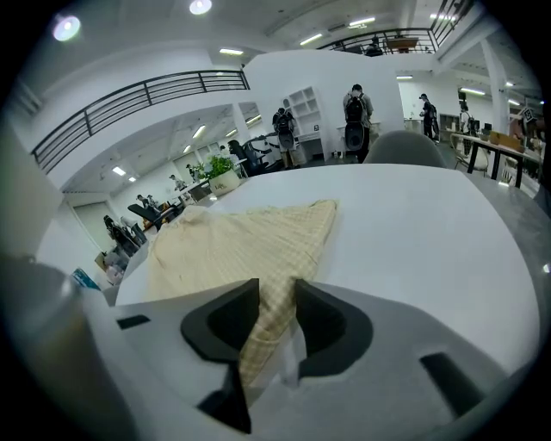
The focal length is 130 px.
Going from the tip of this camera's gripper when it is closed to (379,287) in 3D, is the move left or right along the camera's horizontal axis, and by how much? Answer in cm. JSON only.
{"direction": "right", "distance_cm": 9.0}

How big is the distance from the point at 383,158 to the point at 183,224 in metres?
0.756

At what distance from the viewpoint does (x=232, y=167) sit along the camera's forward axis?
503 millimetres

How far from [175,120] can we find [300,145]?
3.358 metres

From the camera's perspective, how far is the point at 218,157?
44.2 centimetres

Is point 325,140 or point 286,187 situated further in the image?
point 325,140

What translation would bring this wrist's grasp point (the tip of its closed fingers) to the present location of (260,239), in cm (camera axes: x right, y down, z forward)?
(-1.5, -2.1, 6.8)

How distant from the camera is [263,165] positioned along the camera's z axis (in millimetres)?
2788

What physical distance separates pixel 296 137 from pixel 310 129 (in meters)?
0.521

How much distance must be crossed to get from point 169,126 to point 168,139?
1.215 meters

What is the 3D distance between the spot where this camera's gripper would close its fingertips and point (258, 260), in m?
0.044

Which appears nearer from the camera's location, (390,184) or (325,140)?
(390,184)

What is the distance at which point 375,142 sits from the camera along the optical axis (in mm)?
436

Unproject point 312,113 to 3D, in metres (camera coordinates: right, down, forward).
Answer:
(0.923, -2.694, 2.816)

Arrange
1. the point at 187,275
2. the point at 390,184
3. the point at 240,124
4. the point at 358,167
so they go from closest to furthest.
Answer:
the point at 187,275, the point at 390,184, the point at 358,167, the point at 240,124

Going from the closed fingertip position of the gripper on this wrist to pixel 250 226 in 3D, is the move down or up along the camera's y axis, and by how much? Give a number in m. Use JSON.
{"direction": "up", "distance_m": 0.037}

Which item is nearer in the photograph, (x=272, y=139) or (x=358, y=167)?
(x=358, y=167)

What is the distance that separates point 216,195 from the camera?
529mm

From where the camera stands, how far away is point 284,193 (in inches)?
12.54

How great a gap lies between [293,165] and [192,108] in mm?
3075

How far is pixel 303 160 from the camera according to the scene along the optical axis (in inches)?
136.80

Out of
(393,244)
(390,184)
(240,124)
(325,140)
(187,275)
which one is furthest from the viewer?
(240,124)

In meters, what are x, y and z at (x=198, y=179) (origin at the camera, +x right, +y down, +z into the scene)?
(-0.319, -0.150, 0.473)

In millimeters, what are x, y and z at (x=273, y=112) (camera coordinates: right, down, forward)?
(-106, -3214, 3394)

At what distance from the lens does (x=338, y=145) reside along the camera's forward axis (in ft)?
9.822

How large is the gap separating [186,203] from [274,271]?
1.816m

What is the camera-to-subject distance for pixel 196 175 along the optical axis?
0.470 metres
